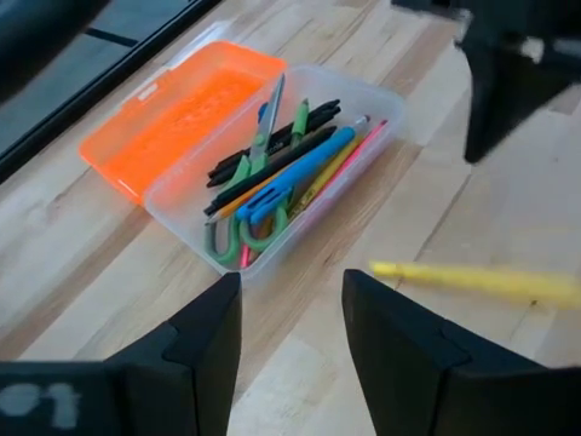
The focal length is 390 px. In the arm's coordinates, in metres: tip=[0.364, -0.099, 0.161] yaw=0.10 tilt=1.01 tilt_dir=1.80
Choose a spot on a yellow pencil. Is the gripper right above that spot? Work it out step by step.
Yellow pencil: at (318, 185)
Going straight down, the gripper lands at: (330, 415)
Gap right in the picture ≈ 0.008 m (as if seen from straight overhead; perspective puts the point's pixel left of the landing spot)
Gap up in the picture ≈ 0.173 m
Picture right, in the arm's axes = (cos(yaw), sin(yaw)) = (cos(0.10), sin(0.10)) = (0.995, 0.100)
Picture up, in the arm's axes = (-sin(yaw), cos(yaw)) = (-0.100, 0.995)
Move = gap right · picture right + gap up · picture up = 0.008 · (0.995, 0.100) + 0.173 · (-0.100, 0.995) = (-0.009, 0.173) m
Goal = tip + move = (0.364, -0.099) + (-0.009, 0.173) = (0.355, 0.074) m
Length of the move = √((-0.009)² + 0.173²) = 0.173 m
Lined up (within 0.02 m)? 0.173 ≥ 0.02, so no
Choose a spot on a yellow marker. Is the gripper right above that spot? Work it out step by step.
Yellow marker: at (557, 290)
Going straight down, the gripper lands at: (330, 415)
Gap right in the picture ≈ 0.153 m
Gap up in the picture ≈ 0.066 m
Picture right, in the arm's axes = (cos(yaw), sin(yaw)) = (cos(0.10), sin(0.10)) = (0.995, 0.100)
Picture up, in the arm's axes = (-sin(yaw), cos(yaw)) = (-0.100, 0.995)
Move = gap right · picture right + gap up · picture up = 0.153 · (0.995, 0.100) + 0.066 · (-0.100, 0.995) = (0.146, 0.081) m
Goal = tip + move = (0.364, -0.099) + (0.146, 0.081) = (0.510, -0.018) m
Length of the move = √(0.146² + 0.081²) = 0.167 m
Lined up (within 0.02 m)? 0.167 ≥ 0.02, so no
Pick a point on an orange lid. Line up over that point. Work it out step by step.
Orange lid: at (176, 113)
Going straight down, the gripper lands at: (330, 415)
Gap right in the picture ≈ -0.145 m
Gap up in the picture ≈ 0.325 m
Picture right, in the arm's axes = (cos(yaw), sin(yaw)) = (cos(0.10), sin(0.10)) = (0.995, 0.100)
Picture up, in the arm's axes = (-sin(yaw), cos(yaw)) = (-0.100, 0.995)
Move = gap right · picture right + gap up · picture up = -0.145 · (0.995, 0.100) + 0.325 · (-0.100, 0.995) = (-0.177, 0.309) m
Goal = tip + move = (0.364, -0.099) + (-0.177, 0.309) = (0.187, 0.210) m
Length of the move = √((-0.177)² + 0.309²) = 0.356 m
Lined up before moving (within 0.02 m)? 0.356 ≥ 0.02, so no
